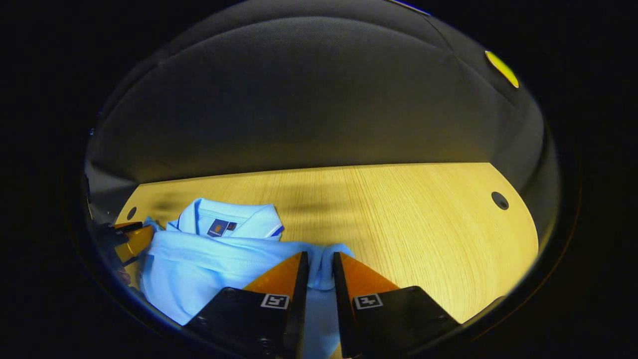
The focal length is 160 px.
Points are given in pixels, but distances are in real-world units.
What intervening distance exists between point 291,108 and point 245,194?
6.27 inches

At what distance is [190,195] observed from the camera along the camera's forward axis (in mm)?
231

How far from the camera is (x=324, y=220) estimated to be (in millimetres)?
198

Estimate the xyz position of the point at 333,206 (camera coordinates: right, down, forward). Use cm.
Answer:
(1.8, 3.6, 21.4)

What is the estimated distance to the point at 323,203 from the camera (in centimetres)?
22.0

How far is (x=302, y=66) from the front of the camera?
5.04 inches

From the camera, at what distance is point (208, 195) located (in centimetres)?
23.0

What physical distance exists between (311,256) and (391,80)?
0.801 ft

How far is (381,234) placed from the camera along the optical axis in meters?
0.175

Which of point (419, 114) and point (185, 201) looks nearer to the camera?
point (419, 114)

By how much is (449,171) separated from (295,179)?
31.5 cm

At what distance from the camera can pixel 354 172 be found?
0.875 feet

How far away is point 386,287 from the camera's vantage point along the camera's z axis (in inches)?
3.02

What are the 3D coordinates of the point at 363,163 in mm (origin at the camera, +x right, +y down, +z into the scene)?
(78, -40, 275)

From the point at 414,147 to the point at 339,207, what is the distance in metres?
0.179

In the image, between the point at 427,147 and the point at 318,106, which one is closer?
the point at 318,106

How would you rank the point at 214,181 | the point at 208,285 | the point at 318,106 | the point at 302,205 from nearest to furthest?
1. the point at 208,285
2. the point at 318,106
3. the point at 302,205
4. the point at 214,181

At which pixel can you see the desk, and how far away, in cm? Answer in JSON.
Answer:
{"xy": [423, 224], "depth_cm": 17.5}
